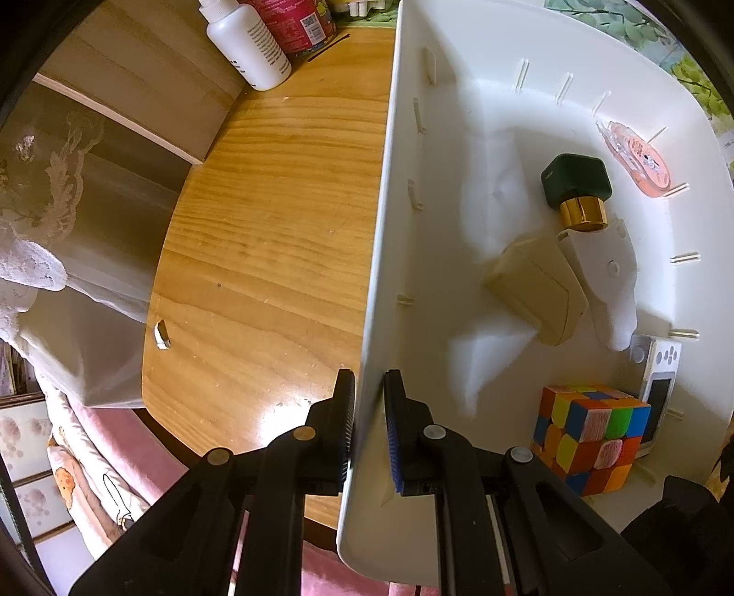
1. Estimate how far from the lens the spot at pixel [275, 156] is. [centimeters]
I'd say 23.1 centimeters.
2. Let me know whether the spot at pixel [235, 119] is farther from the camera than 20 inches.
No.
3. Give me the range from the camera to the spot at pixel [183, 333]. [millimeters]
252 millimeters, roughly.
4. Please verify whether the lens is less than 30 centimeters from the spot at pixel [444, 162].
Yes.
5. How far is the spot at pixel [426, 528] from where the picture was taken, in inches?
About 6.9 inches from the camera.
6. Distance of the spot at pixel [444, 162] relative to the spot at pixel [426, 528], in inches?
My estimate is 11.5 inches.
